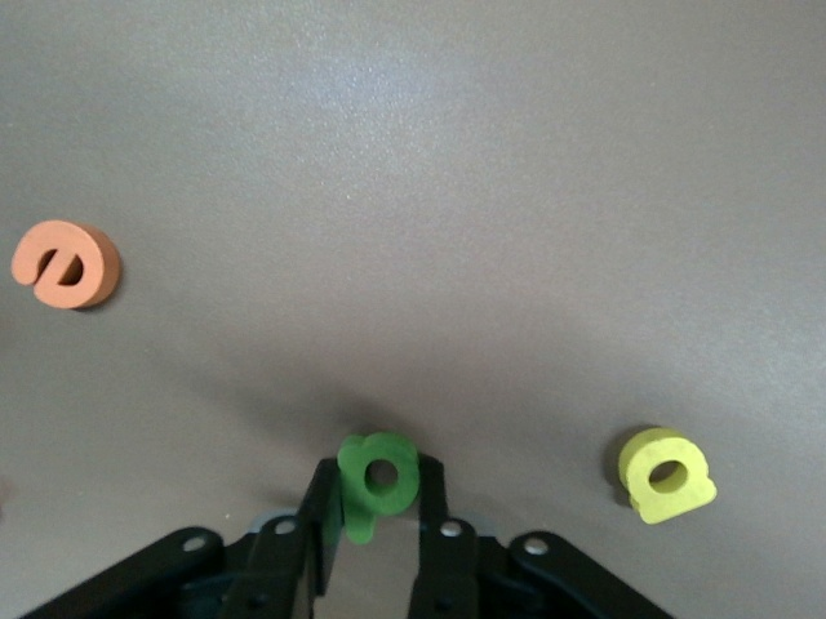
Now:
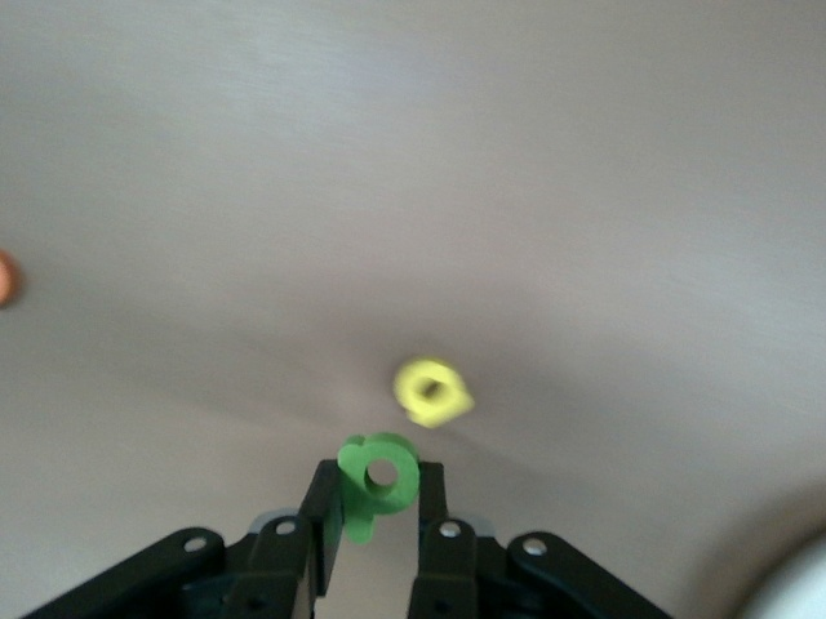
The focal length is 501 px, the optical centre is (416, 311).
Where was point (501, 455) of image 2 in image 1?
[747, 578]
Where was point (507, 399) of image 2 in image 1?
[766, 498]
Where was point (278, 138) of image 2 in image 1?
[501, 116]
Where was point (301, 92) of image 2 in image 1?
[541, 56]
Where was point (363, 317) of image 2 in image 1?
[583, 369]
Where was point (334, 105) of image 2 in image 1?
[584, 77]
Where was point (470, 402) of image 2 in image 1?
[713, 499]
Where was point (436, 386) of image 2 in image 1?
[673, 472]
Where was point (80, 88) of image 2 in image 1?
[245, 29]
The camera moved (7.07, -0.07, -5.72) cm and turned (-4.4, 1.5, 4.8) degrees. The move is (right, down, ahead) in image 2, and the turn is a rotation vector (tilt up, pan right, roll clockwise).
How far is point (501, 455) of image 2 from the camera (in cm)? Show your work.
Match in image 1: (747, 578)
Lens distortion: small
Corrected for the turn = (747, 578) rotated by (4.4, -1.5, -4.8) degrees = (736, 500)
Disparity in x = 736 - 501 = 235 px
Pixels from centre = 736 - 416 = 320 px
Depth = (focal length * move right - pixels from centre * move ahead) / disparity = (501 * 7.07 - 320 * (-5.72)) / 235 = (3542.07 - (-1830.4)) / 235 = 5372.47 / 235 = 22.9 cm
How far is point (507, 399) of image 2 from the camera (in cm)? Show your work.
Match in image 1: (766, 498)
Lens distortion: small
Corrected for the turn = (766, 498) rotated by (4.4, -1.5, -4.8) degrees = (751, 425)
Disparity in x = 751 - 507 = 244 px
Pixels from centre = 751 - 416 = 335 px
Depth = (focal length * move right - pixels from centre * move ahead) / disparity = (501 * 7.07 - 335 * (-5.72)) / 244 = (3542.07 - (-1916.2)) / 244 = 5458.27 / 244 = 22.4 cm
